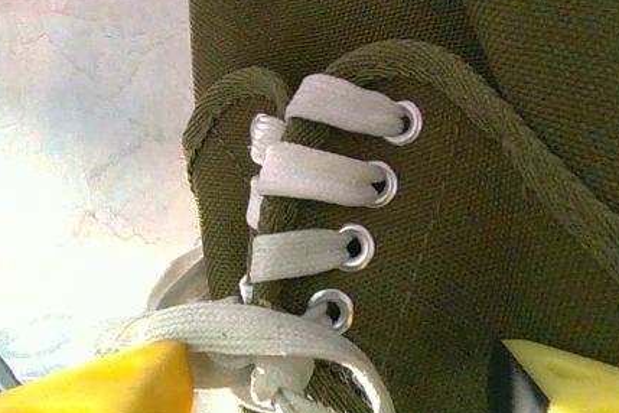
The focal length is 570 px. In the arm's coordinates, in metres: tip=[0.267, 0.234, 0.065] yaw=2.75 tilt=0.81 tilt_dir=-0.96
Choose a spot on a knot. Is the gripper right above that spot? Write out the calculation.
Knot: at (297, 364)
Where the gripper would land: (341, 370)
Gap right in the picture ≈ -0.006 m
Gap up in the picture ≈ 0.001 m
Picture right, in the arm's axes = (cos(yaw), sin(yaw)) = (cos(2.75), sin(2.75)) = (-0.924, 0.382)
Picture up, in the arm's axes = (-sin(yaw), cos(yaw)) = (-0.382, -0.924)
Move = gap right × picture right + gap up × picture up = -0.006 × (-0.924, 0.382) + 0.001 × (-0.382, -0.924) = (0.005, -0.003) m
Goal = tip + move = (0.267, 0.234) + (0.005, -0.003) = (0.272, 0.231) m
Distance to move = √(0.005² + (-0.003)²) = 0.006 m
Lined up (within 0.02 m)? 0.006 < 0.02, so yes
